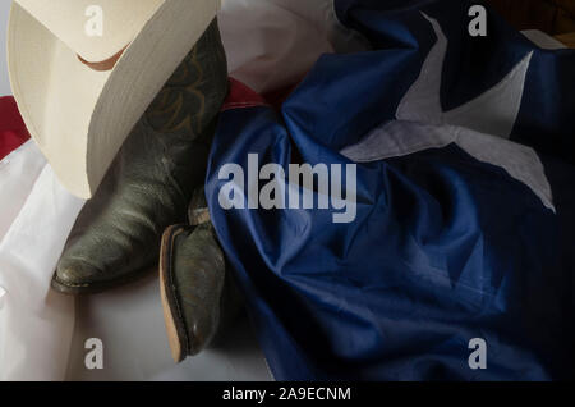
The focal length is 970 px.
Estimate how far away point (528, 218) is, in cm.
115.7
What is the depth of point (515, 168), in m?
1.22
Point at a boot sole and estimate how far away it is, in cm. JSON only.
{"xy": [171, 296], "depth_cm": 110.2}
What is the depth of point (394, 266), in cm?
114.1
